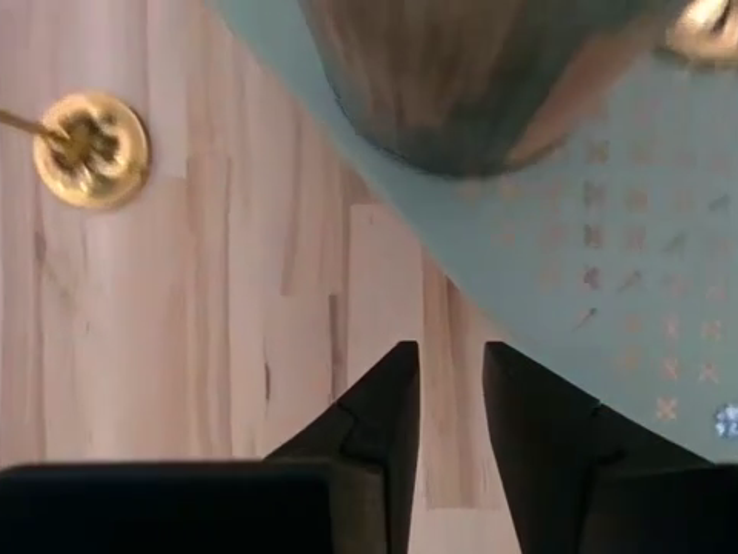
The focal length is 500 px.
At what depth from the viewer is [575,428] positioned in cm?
6.4

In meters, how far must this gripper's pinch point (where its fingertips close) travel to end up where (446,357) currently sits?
0.182

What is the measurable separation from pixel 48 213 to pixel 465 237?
0.924 feet

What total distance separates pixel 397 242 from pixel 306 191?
6.1cm

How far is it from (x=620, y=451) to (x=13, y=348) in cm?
35.4

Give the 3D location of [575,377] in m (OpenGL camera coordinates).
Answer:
(0.056, -0.027, -0.131)

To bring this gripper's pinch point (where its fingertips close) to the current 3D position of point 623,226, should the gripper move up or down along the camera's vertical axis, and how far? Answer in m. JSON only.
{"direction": "up", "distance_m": 0.034}

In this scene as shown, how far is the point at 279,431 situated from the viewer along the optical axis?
297 millimetres

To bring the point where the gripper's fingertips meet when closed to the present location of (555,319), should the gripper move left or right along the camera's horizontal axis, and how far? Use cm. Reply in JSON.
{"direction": "right", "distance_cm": 3.2}

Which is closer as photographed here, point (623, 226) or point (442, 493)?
point (623, 226)

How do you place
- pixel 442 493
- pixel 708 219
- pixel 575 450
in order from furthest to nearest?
pixel 442 493 > pixel 708 219 > pixel 575 450

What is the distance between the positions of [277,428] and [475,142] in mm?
237

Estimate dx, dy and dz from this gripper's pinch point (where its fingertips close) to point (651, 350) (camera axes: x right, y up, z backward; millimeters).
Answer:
(58, 0, -20)

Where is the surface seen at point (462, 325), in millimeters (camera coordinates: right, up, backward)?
(54, -28, -285)

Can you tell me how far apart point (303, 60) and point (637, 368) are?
0.409 feet

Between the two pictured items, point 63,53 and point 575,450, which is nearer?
point 575,450

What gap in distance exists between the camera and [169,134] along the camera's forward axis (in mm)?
304

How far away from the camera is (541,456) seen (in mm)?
70

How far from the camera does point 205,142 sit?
302mm

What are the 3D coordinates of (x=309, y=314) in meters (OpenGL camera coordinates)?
(-0.034, -0.022, -0.295)

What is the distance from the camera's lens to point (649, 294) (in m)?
0.129

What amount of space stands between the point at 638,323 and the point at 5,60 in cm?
37.1

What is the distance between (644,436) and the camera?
0.061m

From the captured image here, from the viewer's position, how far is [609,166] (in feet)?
0.432

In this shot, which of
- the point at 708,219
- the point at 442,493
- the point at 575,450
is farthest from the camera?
the point at 442,493

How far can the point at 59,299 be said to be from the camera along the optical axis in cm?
31.1
